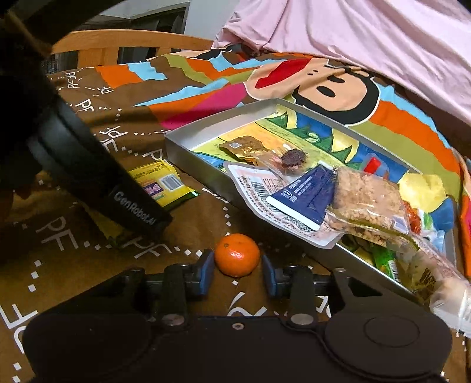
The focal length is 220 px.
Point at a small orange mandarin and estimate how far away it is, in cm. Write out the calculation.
Location: (237, 255)
Opposite edges: (219, 240), (253, 271)
Size in pixels = √((253 − 219)² + (271 − 240)²) = 46 px
Physical size ≈ 2.9 cm
Depth = focal length × physical size / size in pixels = 220 × 2.9 / 46 = 13.9 cm
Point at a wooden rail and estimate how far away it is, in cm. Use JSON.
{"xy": [124, 44], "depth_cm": 43.9}
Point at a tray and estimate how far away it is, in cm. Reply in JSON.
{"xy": [191, 153], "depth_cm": 22.0}
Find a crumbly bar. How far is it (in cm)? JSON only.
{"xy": [366, 200], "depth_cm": 17.4}
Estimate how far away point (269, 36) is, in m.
0.649
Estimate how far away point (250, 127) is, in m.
0.348
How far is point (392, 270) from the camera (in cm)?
15.3
